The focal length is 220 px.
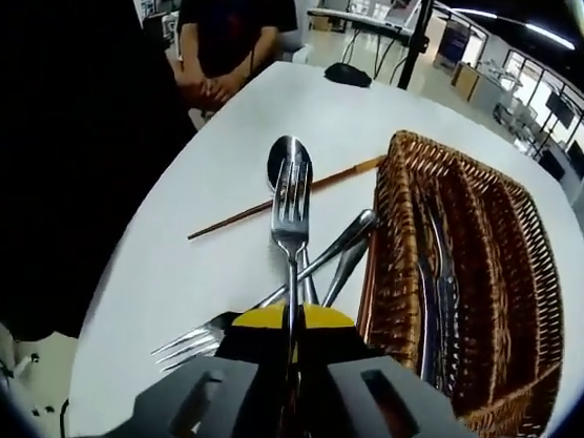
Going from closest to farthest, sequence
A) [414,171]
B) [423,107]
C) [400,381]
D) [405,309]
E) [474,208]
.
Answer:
[400,381]
[405,309]
[474,208]
[414,171]
[423,107]

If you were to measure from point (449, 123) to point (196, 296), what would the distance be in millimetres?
520

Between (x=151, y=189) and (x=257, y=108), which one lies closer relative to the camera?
(x=151, y=189)

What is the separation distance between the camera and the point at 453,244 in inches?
6.91

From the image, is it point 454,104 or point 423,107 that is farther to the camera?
point 454,104

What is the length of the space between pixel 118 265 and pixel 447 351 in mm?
276

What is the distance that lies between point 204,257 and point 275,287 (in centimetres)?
5.8

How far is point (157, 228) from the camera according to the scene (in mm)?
166

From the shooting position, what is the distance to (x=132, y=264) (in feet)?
0.474

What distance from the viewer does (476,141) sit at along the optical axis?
33.0 centimetres

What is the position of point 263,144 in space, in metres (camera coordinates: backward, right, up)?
(-0.239, -0.033, 0.084)

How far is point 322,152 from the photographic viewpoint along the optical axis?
0.785 feet

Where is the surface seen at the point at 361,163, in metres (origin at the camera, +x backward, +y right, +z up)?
(-0.229, 0.077, 0.060)

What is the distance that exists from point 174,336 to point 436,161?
0.972 feet

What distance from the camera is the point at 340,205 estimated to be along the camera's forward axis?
0.655 feet

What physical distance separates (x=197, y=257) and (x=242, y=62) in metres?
0.711

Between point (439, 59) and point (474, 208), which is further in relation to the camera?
point (439, 59)

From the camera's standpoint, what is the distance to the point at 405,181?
0.153 meters

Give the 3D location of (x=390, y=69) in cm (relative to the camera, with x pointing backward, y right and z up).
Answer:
(-308.7, 181.2, 269.0)

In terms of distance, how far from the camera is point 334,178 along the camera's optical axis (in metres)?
0.217

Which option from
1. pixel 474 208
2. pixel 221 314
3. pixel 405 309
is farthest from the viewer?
pixel 474 208

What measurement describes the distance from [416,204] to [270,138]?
0.179 m

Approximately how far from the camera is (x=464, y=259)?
15.3cm
